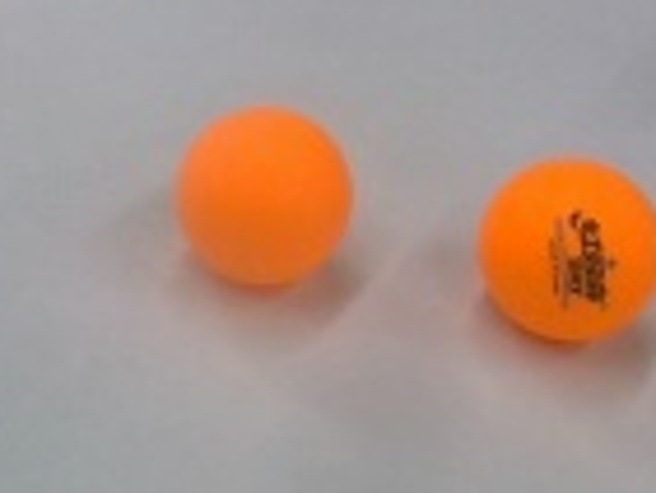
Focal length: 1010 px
- What's the 3D distance the point at (355, 160) to the point at (602, 397)?
- roughly 3.7 in
- Check whether the distance from the camera to the point at (355, 160) is below 5 in. Write 1 for yes and 0 for no.
- 0
- In this picture, how far from the camera is the point at (300, 281)?
- roughly 9.5 in
- At what distance from the camera does the point at (262, 267) appear?
- roughly 8.7 in
- Estimate the distance that separates the point at (2, 337) and the point at (220, 453).
- roughly 2.1 in
- From where this photo was taken, how far away is the point at (602, 397)?
- roughly 8.9 in
- How far from the camera would you say the point at (2, 337) is?
- roughly 8.5 in
